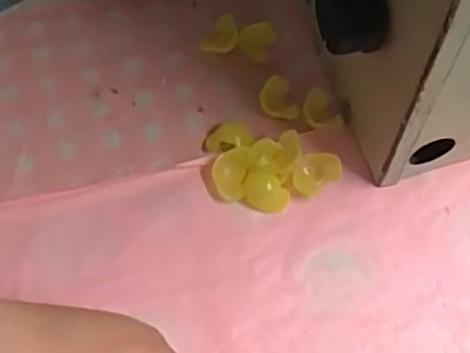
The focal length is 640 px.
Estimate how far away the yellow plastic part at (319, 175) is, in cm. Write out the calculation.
Edges: (291, 174), (341, 174)
Real size: about 2.3 cm
Size in the image = 341 - 291 = 50 px
Depth = focal length * real size / size in the image = 640 * 2.3 / 50 = 29.4 cm
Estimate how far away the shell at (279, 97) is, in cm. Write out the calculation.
Edges: (279, 75), (279, 119)
Real size: about 2.2 cm
Size in the image = 119 - 75 = 44 px
Depth = focal length * real size / size in the image = 640 * 2.2 / 44 = 32.0 cm
